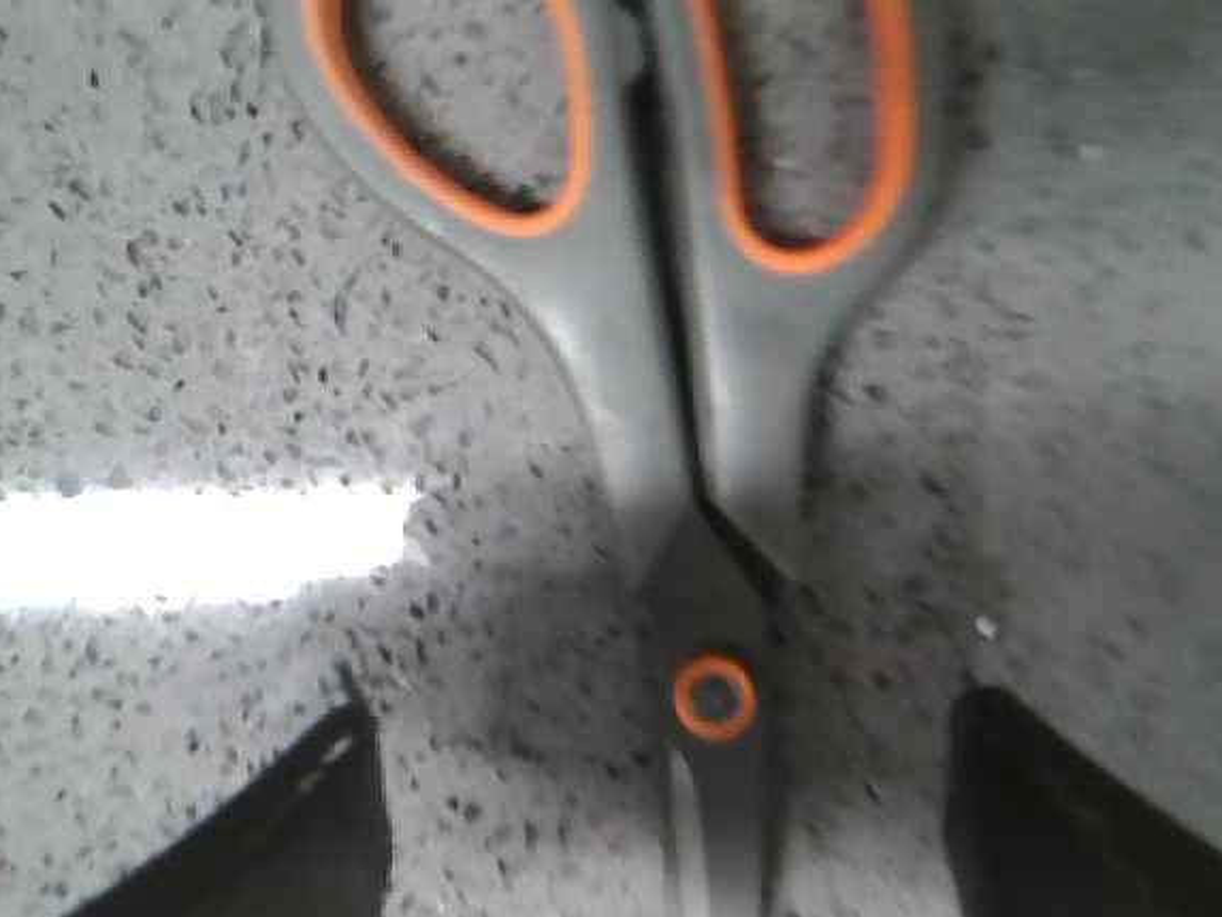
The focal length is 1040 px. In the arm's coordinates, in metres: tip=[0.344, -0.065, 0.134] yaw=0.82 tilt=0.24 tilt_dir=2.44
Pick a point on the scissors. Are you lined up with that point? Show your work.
Scissors: pixel (689, 325)
Where the gripper would land: (673, 713)
Offset right in the image ≈ 0.003 m
Offset up in the image ≈ 0.051 m
Image right, in the arm's axes = (cos(yaw), sin(yaw)) = (cos(0.82), sin(0.82)) = (0.682, 0.731)
Image up, in the arm's axes = (-sin(yaw), cos(yaw)) = (-0.731, 0.682)
Move = offset right · image right + offset up · image up = 0.003 · (0.682, 0.731) + 0.051 · (-0.731, 0.682) = (-0.035, 0.037) m
Goal = tip + move = (0.344, -0.065) + (-0.035, 0.037) = (0.309, -0.028) m
Length of the move = √((-0.035)² + 0.037²) = 0.051 m
Lined up (within 0.02 m)? 0.051 ≥ 0.02, so no
